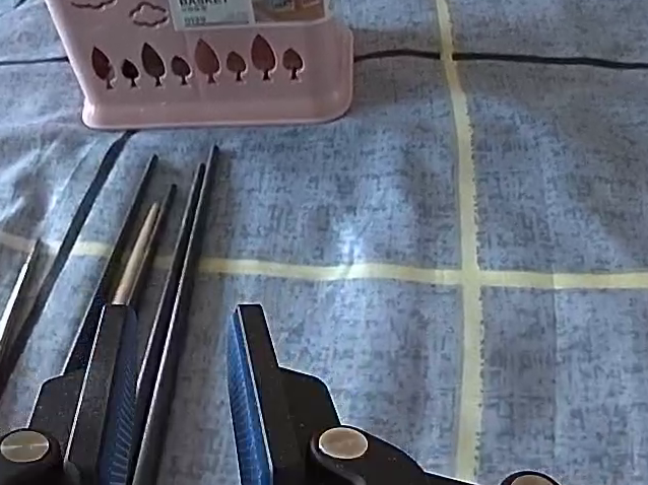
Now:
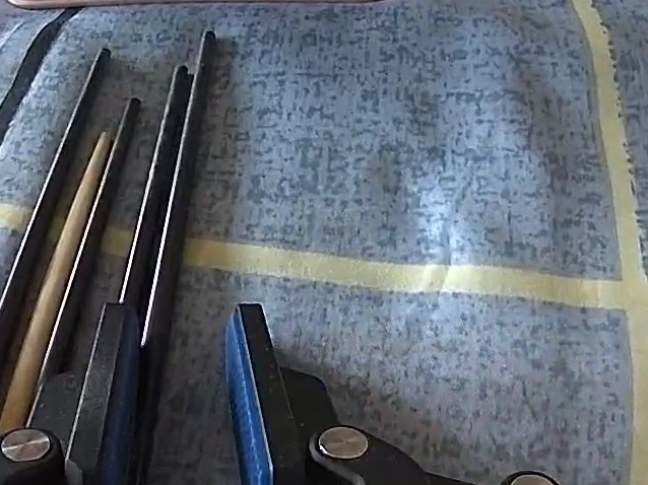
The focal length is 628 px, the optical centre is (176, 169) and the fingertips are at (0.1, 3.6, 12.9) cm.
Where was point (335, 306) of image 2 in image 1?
[286, 289]
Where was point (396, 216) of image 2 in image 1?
[324, 243]
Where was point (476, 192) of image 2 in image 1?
[372, 227]
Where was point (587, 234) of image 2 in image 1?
[440, 246]
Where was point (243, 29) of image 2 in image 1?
[239, 143]
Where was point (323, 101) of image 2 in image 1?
[286, 183]
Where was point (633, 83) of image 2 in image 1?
[486, 159]
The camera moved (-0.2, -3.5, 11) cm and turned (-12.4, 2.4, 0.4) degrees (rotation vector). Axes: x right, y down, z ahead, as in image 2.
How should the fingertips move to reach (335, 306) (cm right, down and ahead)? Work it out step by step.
Match in image 1: (286, 289)
Lens distortion: small
Without the rotation = (286, 289) rotated by (12.4, -2.4, -0.4) degrees = (258, 151)
Shift in y = 151 - 306 = -155 px
Pixels from centre = 151 - 169 = -18 px
Depth = (focal length × move down - pixels from centre × move ahead) / shift = (628 × (-3.5) - (-18) × 11) / (-155) = (-2198 - (-198)) / (-155) = -2000 / (-155) = 12.9 cm
Right of the camera ≈ 3.4 cm
Down from the camera ≈ 3.0 cm
From the fingertips = (right, down, depth) - fingertips = (3.4, 3.0, 12.9) - (0.1, 3.6, 12.9) = (3.3, -0.6, 0.0) cm
Between the fingers? maybe
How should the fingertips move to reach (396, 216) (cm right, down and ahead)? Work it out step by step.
Match in image 1: (324, 243)
Lens distortion: small
Without the rotation = (324, 243) rotated by (12.4, -2.4, -0.4) degrees = (296, 106)
Shift in y = 106 - 216 = -110 px
Pixels from centre = 106 - 169 = -63 px
Depth = (focal length × move down - pixels from centre × move ahead) / shift = (628 × (-3.5) - (-63) × 11) / (-110) = (-2198 - (-693)) / (-110) = -1505 / (-110) = 13.7 cm
Right of the camera ≈ 5.0 cm
Down from the camera ≈ 1.1 cm
From the fingertips = (right, down, depth) - fingertips = (5.0, 1.1, 13.7) - (0.1, 3.6, 12.9) = (4.9, -2.5, 0.8) cm
Between the fingers? no
